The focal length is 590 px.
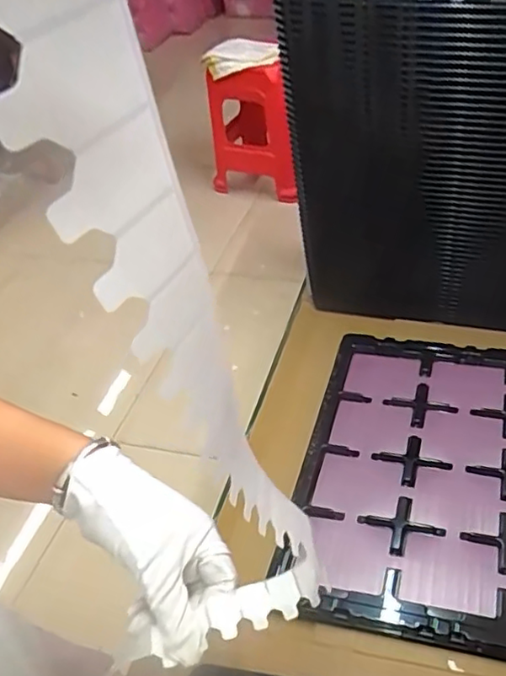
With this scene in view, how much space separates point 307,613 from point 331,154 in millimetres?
542

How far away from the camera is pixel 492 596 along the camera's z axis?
1.648 ft

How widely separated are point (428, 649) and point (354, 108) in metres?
0.58

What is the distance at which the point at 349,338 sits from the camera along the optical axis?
771 mm

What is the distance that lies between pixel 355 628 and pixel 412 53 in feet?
1.85

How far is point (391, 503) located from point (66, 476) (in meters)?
0.34

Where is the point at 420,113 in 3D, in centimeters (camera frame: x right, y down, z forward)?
(18.7, -24.5, 64.9)

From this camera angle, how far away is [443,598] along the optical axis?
509 millimetres

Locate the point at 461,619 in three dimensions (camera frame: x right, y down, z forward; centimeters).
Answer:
(18.8, 25.3, 49.3)

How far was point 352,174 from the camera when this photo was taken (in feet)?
2.51

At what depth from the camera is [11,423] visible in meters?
0.42

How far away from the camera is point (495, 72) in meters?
0.58

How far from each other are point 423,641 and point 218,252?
1858 millimetres

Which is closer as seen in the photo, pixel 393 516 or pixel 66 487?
pixel 66 487

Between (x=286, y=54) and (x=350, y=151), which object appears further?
(x=350, y=151)

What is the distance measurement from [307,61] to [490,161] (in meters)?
0.23

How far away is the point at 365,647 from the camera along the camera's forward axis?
504mm

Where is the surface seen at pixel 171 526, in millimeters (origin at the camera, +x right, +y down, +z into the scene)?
(-51, 124, 390)

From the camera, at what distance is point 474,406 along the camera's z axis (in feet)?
2.17

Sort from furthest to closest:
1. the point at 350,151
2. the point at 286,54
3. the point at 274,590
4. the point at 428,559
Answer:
1. the point at 350,151
2. the point at 286,54
3. the point at 428,559
4. the point at 274,590

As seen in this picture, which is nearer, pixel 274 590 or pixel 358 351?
pixel 274 590

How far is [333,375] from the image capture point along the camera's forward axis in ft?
2.44

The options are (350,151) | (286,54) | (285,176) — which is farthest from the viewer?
(285,176)
